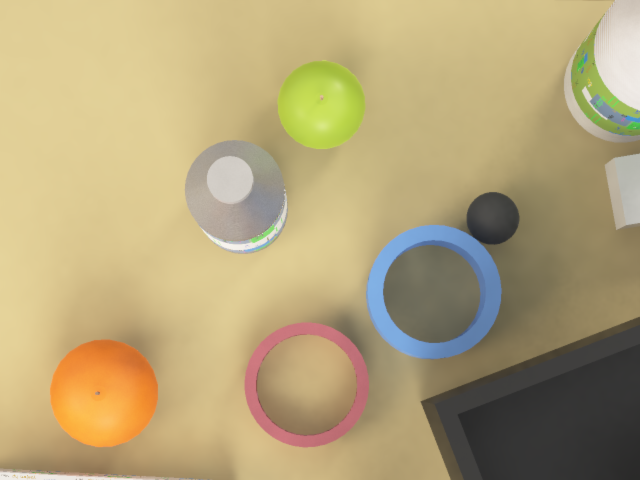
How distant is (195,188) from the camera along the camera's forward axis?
123.9cm

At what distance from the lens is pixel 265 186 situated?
123.2 cm

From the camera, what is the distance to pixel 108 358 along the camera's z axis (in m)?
1.331

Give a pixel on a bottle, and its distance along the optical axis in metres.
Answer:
[237,196], 1.191 metres

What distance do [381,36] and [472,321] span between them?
230 mm

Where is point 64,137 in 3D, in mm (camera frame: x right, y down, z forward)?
(-196, -79, 1409)

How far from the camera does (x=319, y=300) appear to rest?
55.12 inches

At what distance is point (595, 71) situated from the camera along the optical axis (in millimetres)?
1266

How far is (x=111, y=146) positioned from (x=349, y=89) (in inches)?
7.60

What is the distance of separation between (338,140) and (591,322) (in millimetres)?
239

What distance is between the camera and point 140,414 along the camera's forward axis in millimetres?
1335

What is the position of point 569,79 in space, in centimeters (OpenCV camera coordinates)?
(18.8, -12.1, 138.1)

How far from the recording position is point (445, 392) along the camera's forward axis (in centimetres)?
137.5

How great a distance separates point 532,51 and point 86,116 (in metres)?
0.347

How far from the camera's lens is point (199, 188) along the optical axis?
1.233 m
